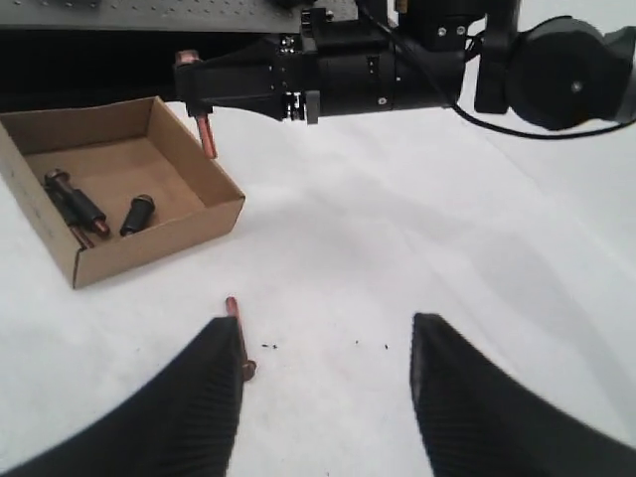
camera proximity the spot at <234, 20> vs the spot at <249, 159>:
The spot at <249, 159>.
depth at the spot at <229, 381>:
10.3 cm.
viewer distance to the spot at <573, 305>:
61.3 cm.
nearest pick (the spot at <28, 60>, the spot at <39, 328>):
The spot at <39, 328>.
